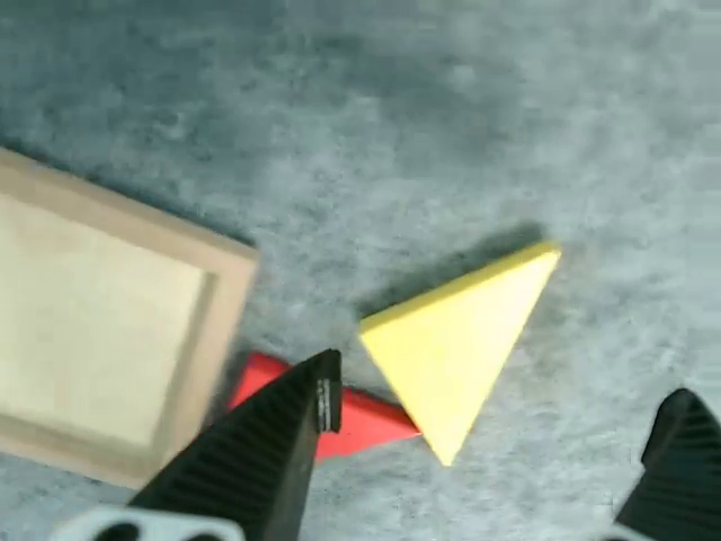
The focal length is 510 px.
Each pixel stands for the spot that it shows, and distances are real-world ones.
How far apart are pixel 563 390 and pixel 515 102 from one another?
10.6 cm

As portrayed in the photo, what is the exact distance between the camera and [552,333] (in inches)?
6.92

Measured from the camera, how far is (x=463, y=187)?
0.152 meters

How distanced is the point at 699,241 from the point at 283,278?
0.132 m

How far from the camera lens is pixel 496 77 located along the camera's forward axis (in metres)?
0.138

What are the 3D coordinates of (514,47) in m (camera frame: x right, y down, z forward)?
(0.037, -0.059, 0.134)

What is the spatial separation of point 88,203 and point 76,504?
15.1cm

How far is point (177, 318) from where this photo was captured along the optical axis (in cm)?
17.3

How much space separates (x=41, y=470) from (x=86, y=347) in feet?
0.253

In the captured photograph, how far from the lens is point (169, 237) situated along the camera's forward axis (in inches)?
6.03

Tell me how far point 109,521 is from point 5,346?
0.145 meters

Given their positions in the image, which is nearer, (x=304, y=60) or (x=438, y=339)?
(x=304, y=60)

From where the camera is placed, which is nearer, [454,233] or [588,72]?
[588,72]

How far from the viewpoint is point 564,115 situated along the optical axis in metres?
0.142

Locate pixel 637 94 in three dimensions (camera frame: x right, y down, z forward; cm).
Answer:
(7.2, -4.8, 13.9)

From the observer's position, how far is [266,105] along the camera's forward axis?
14.3 centimetres

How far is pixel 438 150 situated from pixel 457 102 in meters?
0.014

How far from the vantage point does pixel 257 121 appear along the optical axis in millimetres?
145

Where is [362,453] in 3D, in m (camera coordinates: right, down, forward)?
(-0.004, 0.074, 0.205)

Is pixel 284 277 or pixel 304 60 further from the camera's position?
pixel 284 277

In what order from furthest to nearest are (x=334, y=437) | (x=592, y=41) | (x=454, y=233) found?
(x=334, y=437) > (x=454, y=233) > (x=592, y=41)

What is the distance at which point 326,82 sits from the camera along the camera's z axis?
14.0 centimetres

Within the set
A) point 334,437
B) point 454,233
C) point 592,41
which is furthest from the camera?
point 334,437
